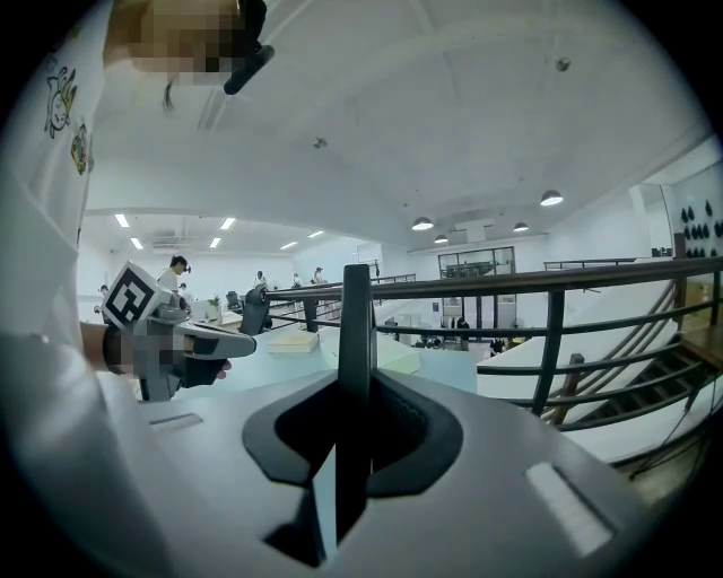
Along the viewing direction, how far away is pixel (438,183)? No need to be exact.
It's about 343 centimeters away.
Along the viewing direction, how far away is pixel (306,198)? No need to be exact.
It's about 270 centimeters away.
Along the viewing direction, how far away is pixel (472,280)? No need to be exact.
It's about 60 centimeters away.
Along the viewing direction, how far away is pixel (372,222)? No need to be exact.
It's about 417 centimeters away.
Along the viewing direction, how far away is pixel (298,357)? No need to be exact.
It's about 65 centimeters away.
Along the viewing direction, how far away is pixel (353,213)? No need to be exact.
It's about 361 centimeters away.
